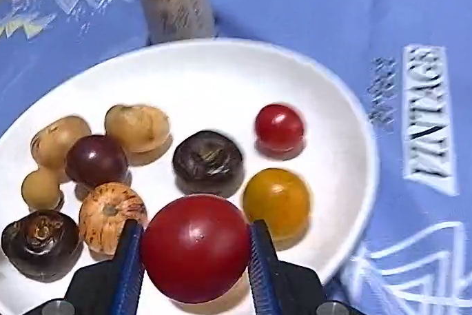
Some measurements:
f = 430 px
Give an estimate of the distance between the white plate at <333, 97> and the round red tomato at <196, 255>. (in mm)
I'd say 188 mm.
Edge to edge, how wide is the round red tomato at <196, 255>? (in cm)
About 2.9 cm, judging by the image.
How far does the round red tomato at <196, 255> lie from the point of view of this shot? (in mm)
Depth: 106 mm.
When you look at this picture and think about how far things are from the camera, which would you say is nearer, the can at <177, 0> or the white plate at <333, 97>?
The white plate is closer to the camera.
